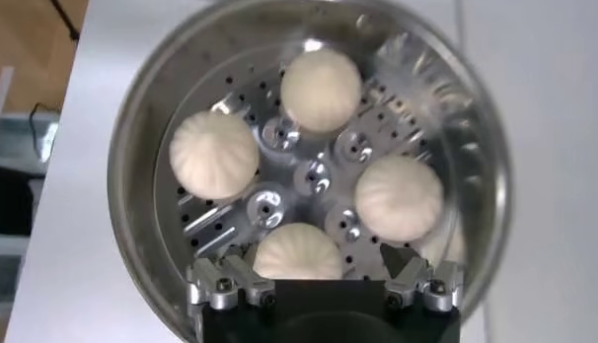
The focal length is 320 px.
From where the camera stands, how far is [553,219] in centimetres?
42.7

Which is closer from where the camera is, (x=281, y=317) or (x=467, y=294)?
(x=281, y=317)

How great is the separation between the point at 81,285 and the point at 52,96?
112.9 cm

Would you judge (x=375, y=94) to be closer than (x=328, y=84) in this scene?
No

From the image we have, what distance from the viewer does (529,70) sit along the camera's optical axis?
1.480 ft

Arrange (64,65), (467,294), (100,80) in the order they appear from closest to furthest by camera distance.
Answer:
(467,294) → (100,80) → (64,65)

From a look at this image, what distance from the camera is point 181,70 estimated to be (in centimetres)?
27.4

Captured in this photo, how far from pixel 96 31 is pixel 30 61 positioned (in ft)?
3.530

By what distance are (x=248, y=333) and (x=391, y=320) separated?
0.062m

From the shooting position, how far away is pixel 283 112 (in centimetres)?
31.8

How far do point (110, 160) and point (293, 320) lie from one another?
0.175 meters

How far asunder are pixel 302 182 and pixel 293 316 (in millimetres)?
173

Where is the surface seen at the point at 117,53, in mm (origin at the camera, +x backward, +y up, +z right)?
(-478, 174, -267)

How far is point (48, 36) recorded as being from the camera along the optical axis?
127.0 cm

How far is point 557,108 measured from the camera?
17.39 inches

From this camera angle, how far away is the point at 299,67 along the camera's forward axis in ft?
0.978

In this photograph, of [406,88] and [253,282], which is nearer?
[253,282]

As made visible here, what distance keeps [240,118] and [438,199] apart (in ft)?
0.621

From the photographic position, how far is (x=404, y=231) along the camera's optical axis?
0.907 feet

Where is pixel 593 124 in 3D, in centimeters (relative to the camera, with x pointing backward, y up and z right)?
(-43.9, 6.5, 41.0)

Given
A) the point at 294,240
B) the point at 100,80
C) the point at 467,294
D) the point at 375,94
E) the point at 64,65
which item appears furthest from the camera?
the point at 64,65

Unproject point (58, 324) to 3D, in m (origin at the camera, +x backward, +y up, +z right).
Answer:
(-0.387, -0.183, -0.287)

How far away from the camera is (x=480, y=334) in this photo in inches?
16.60
